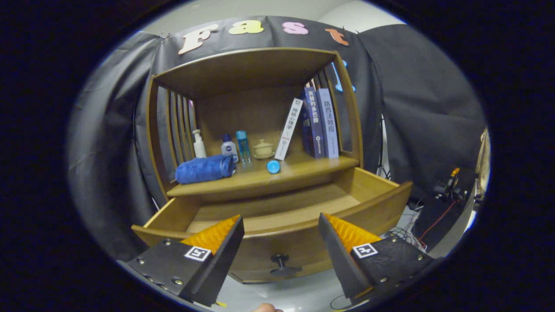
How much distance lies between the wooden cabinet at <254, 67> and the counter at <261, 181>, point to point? The distance is about 41.4 cm.
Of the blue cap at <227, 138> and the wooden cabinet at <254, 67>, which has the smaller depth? Looks like the wooden cabinet.
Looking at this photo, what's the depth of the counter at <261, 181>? The depth is 31.6 cm.
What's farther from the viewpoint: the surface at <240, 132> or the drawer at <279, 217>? The surface at <240, 132>.
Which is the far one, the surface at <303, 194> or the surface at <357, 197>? Farther: the surface at <303, 194>
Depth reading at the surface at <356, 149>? Depth: 35.1 cm.
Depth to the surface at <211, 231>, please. 9.8 cm from the camera.
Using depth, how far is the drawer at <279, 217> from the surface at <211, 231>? That's roughly 26.5 cm.
